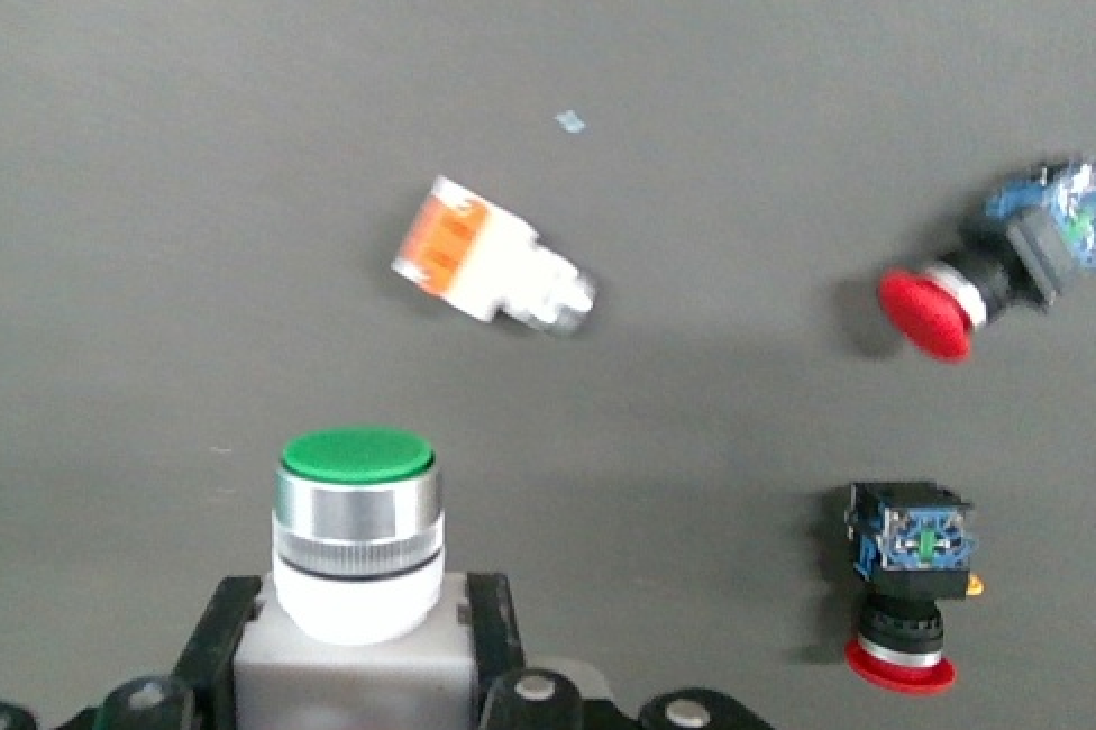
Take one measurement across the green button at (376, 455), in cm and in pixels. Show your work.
Real size ≈ 2.4 cm
Edge pixels: (284, 455), (432, 455)
Size in pixels = 432 - 284 = 148 px
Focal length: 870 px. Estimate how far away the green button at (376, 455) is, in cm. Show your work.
Depth = focal length × real size / size in pixels = 870 × 2.4 / 148 = 14.1 cm
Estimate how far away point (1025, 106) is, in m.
0.313
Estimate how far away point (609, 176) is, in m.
0.320
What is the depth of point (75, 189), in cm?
32.2
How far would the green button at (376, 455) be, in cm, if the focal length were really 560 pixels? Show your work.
Depth = focal length × real size / size in pixels = 560 × 2.4 / 148 = 9.1 cm
